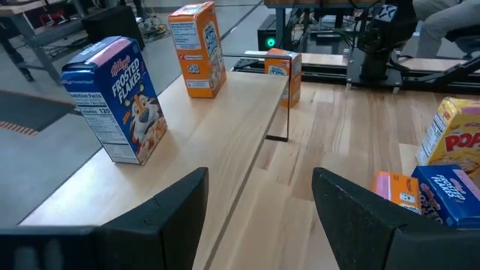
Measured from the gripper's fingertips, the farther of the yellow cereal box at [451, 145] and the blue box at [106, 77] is the yellow cereal box.
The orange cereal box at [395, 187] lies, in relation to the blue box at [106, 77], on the right side of it in the image.
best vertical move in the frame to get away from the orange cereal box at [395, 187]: up
